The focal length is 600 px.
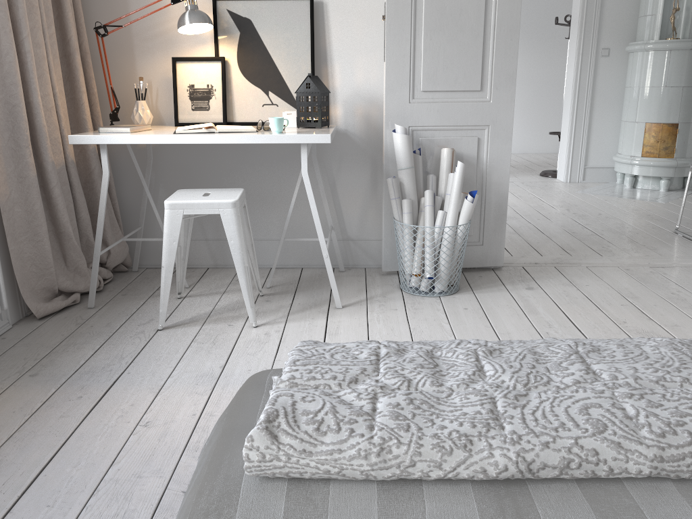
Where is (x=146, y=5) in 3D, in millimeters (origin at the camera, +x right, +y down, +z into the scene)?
(-929, -1178, 2797)

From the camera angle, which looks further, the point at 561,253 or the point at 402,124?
the point at 561,253

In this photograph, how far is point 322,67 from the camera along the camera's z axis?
3038 millimetres

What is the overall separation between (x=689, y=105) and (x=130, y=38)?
15.7 ft

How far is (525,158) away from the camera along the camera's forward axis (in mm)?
8227

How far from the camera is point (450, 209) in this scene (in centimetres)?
284

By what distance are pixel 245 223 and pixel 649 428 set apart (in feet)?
7.44

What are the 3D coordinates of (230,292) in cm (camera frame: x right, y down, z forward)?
(-56, 17, 292)

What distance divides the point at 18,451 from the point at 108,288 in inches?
56.3

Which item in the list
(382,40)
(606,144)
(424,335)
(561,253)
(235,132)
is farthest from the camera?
(606,144)

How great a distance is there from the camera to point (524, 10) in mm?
8324

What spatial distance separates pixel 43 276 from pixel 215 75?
1.24 metres

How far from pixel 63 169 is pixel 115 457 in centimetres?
156

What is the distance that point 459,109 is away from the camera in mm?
2985

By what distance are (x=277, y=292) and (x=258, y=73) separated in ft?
3.60

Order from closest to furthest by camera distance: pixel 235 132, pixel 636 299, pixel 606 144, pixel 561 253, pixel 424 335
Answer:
pixel 424 335 → pixel 235 132 → pixel 636 299 → pixel 561 253 → pixel 606 144

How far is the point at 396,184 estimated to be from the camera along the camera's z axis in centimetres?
287

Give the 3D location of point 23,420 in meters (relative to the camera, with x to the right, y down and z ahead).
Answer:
(-0.97, 0.49, 1.81)

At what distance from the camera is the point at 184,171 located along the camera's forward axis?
3198 mm

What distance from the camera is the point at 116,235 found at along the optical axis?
10.2 ft

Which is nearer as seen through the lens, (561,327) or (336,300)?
(561,327)

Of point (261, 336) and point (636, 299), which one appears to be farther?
point (636, 299)

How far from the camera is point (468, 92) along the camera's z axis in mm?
2976
